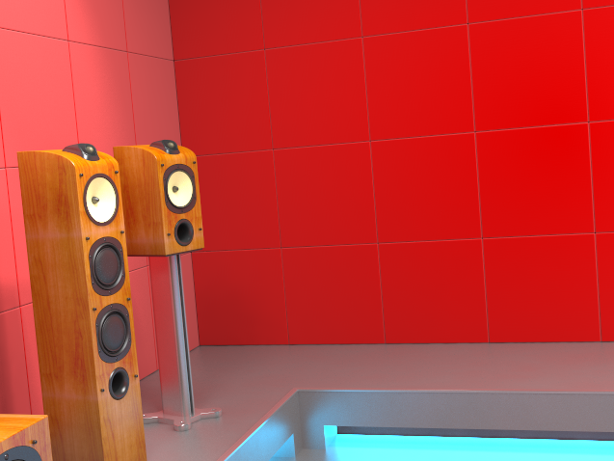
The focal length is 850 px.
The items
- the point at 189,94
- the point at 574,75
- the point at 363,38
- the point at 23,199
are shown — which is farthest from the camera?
the point at 189,94

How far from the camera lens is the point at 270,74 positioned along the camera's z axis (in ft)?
14.0

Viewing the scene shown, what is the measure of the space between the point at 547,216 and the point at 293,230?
1.23 meters

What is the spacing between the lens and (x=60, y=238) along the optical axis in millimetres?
2571

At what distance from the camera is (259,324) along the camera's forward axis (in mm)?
4416

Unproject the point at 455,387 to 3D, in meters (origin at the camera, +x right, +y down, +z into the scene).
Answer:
(0.58, 0.62, 3.40)

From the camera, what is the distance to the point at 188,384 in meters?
3.19

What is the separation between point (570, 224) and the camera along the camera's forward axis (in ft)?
12.9

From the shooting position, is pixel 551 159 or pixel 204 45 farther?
pixel 204 45

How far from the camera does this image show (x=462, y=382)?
3.46 metres

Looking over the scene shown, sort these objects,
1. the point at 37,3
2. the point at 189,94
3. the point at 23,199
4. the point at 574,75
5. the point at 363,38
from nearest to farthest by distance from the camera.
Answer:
the point at 23,199 < the point at 37,3 < the point at 574,75 < the point at 363,38 < the point at 189,94

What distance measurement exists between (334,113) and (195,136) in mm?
754

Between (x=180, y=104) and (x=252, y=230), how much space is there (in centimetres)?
75

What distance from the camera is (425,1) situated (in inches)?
158

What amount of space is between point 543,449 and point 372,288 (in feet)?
3.92

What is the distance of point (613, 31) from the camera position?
3790mm

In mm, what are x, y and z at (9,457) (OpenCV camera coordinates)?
(-697, 531, 1989)

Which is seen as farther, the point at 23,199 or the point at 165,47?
the point at 165,47

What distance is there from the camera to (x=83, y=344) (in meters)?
2.58

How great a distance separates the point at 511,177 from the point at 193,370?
1.73 meters

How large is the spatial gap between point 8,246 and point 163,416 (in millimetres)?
856

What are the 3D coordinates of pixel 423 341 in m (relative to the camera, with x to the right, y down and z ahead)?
(0.57, 0.54, 4.18)

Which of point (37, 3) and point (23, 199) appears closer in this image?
point (23, 199)
